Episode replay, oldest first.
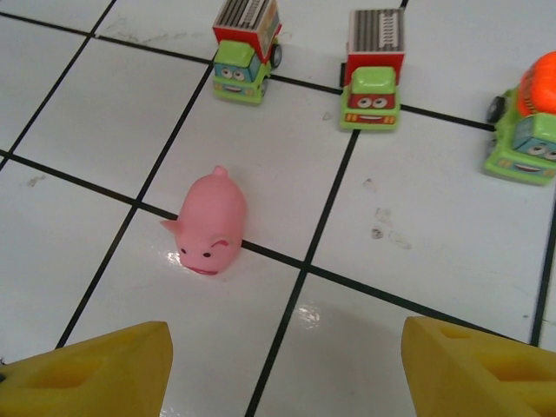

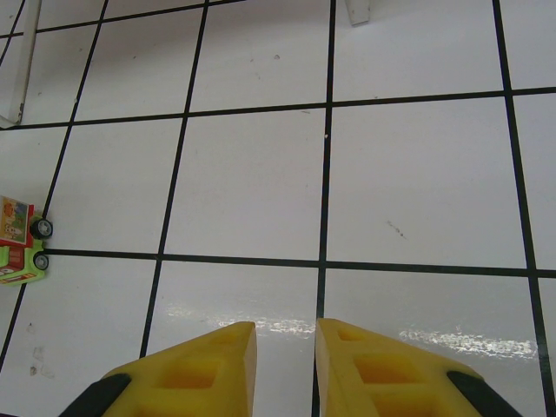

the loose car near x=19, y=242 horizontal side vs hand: left
